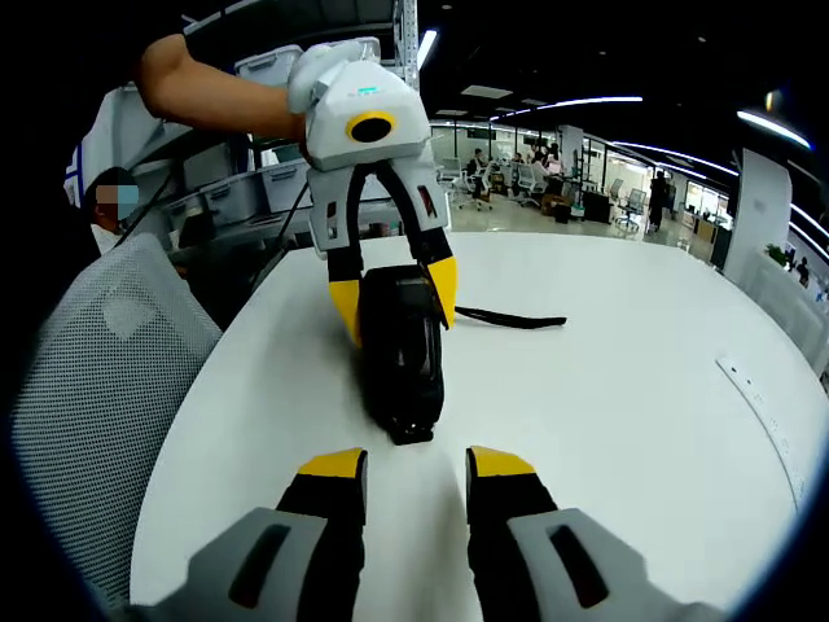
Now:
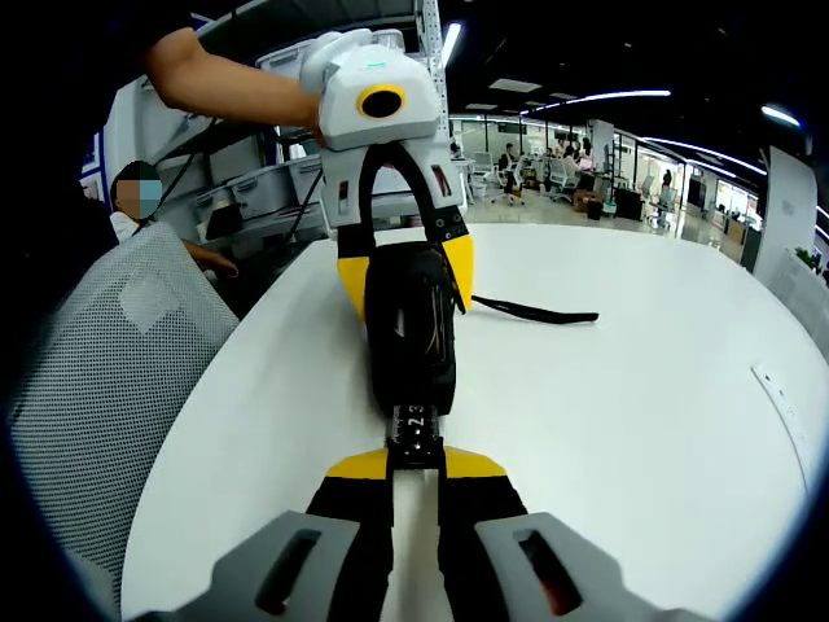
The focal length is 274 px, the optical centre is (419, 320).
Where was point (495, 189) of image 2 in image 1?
[463, 195]
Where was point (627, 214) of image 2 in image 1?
[595, 217]
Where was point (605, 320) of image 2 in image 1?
[576, 323]
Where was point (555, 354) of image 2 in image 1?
[529, 356]
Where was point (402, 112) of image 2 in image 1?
[390, 136]
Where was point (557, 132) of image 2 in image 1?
[526, 138]
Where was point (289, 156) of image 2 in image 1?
[260, 162]
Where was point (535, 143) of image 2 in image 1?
[504, 148]
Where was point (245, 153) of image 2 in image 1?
[217, 159]
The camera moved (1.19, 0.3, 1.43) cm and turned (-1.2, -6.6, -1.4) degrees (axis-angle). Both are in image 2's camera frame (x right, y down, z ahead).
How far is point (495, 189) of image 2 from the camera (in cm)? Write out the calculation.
Same point in image 1: (463, 195)
Lens distortion: too large to triangulate
Depth ≈ 413.6 cm
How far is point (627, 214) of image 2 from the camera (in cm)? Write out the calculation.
Same point in image 1: (595, 217)
Lens distortion: too large to triangulate
Depth ≈ 344.2 cm
